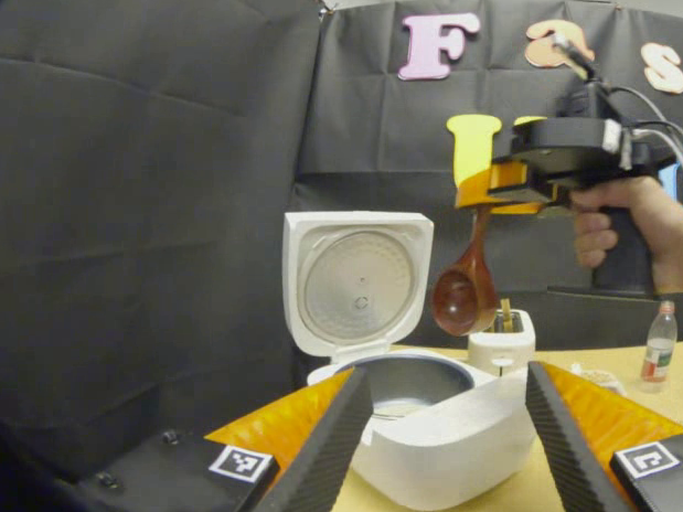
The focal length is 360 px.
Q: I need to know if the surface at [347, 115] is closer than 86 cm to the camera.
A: No
